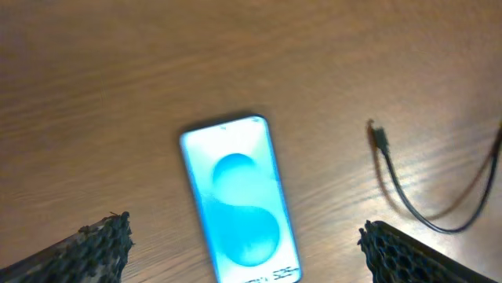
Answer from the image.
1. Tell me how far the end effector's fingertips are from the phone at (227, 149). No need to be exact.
5 inches
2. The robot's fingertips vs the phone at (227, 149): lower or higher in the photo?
lower
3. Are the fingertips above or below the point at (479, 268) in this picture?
above
